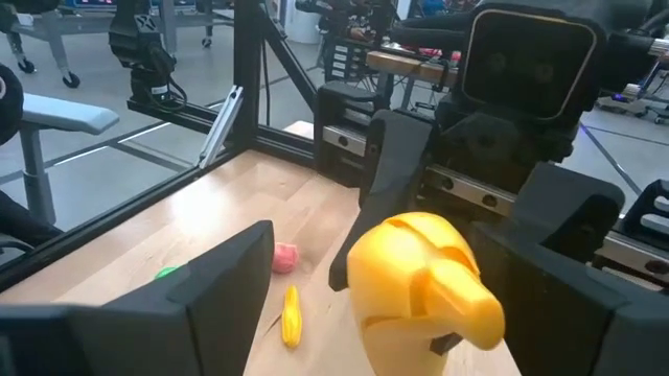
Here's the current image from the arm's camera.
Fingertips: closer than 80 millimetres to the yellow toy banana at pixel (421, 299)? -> Yes
